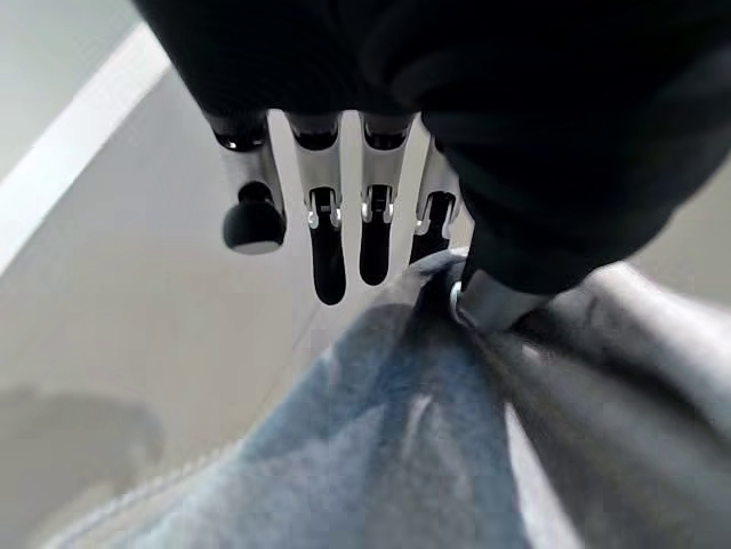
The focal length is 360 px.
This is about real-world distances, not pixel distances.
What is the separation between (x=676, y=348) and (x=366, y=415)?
0.063 m

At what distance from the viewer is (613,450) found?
67 mm

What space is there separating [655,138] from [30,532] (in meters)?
0.292

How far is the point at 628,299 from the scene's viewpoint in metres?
0.080

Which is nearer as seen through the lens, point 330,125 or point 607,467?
point 607,467

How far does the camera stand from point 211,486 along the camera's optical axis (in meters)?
0.075

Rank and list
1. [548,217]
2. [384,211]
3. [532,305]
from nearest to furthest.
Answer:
[548,217] → [532,305] → [384,211]

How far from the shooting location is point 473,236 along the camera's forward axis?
0.078m

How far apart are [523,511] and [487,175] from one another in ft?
0.193

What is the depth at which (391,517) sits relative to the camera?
0.215 feet

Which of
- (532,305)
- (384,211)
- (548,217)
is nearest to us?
(548,217)

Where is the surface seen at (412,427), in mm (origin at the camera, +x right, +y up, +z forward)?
(8, -27, 73)

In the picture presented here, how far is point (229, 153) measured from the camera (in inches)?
4.35

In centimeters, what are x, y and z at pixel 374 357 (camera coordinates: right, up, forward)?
(0.0, -1.5, 8.4)

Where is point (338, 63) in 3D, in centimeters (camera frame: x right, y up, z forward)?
(-0.6, 4.2, 6.6)

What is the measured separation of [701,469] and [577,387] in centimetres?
2.3

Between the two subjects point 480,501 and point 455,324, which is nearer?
point 480,501

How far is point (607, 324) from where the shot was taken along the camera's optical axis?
3.16 inches

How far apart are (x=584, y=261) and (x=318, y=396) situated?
63 mm

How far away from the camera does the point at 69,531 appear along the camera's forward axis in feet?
0.634

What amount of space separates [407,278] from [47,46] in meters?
0.250

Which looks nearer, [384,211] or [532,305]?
[532,305]

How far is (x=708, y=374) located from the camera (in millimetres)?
64
